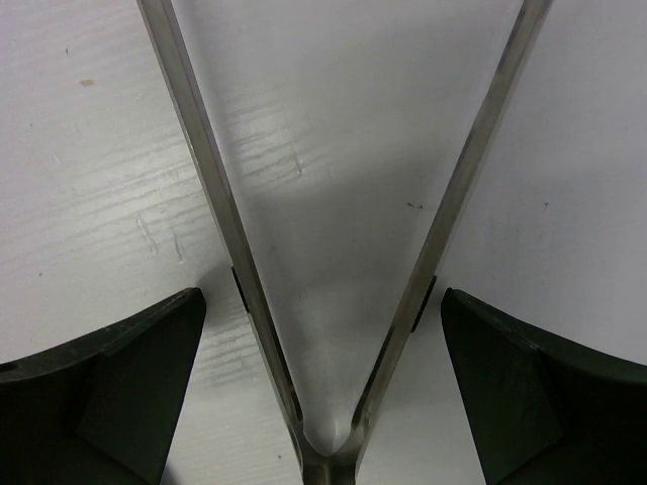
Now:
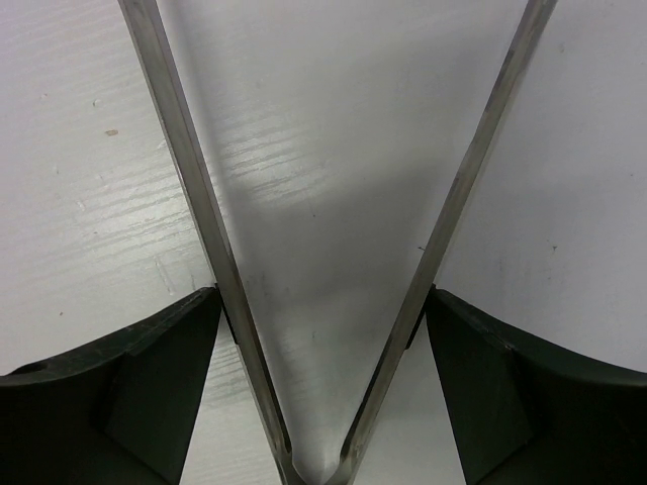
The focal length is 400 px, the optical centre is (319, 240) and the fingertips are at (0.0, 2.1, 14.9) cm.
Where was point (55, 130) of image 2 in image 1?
[26, 80]
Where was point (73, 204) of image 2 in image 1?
[49, 159]
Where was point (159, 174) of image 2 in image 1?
[138, 127]
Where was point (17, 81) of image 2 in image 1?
out of view
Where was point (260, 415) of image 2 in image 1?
[273, 385]
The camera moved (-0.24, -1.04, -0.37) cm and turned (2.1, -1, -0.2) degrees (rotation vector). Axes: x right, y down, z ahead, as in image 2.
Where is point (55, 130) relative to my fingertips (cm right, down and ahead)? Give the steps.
In image 1: (26, 80)
Lens distortion: small
With the camera's turn undone = (26, 80) rotated by (-2.1, 1, 0.2) degrees = (41, 98)
Disparity in y = 98 - 130 = -32 px
Pixels from centre = 98 - 240 = -142 px
Depth = (focal length * move down - pixels from centre * move ahead) / disparity = (400 * (-1.04) - (-142) * (-0.37)) / (-32) = (-416 - 52.54) / (-32) = -468.54 / (-32) = 14.6 cm
Right of the camera: about -9.8 cm
Down from the camera: about -4.1 cm
From the fingertips = (right, down, depth) - fingertips = (-9.8, -4.1, 14.6) - (0.0, 2.1, 14.9) = (-9.8, -6.2, -0.3) cm
If I closed now, would that point be between the fingertips? no
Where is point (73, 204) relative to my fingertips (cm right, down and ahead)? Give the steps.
In image 1: (49, 159)
Lens distortion: small
With the camera's turn undone = (49, 159) rotated by (-2.1, 1, 0.2) degrees = (61, 174)
Disparity in y = 174 - 204 = -30 px
Pixels from centre = 174 - 240 = -66 px
Depth = (focal length * move down - pixels from centre * move ahead) / disparity = (400 * (-1.04) - (-66) * (-0.37)) / (-30) = (-416 - 24.42) / (-30) = -440.42 / (-30) = 14.7 cm
Right of the camera: about -9.2 cm
Down from the camera: about -1.4 cm
From the fingertips = (right, down, depth) - fingertips = (-9.2, -1.4, 14.7) - (0.0, 2.1, 14.9) = (-9.2, -3.5, -0.2) cm
If I closed now, would that point be between the fingertips? no
